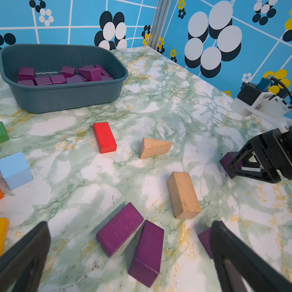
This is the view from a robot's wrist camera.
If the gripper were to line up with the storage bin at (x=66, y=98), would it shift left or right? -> left
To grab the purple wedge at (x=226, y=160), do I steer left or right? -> right
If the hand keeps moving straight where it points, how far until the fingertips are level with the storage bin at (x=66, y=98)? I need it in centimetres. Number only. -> 25.4
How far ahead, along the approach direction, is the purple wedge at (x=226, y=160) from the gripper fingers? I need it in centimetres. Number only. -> 21.4
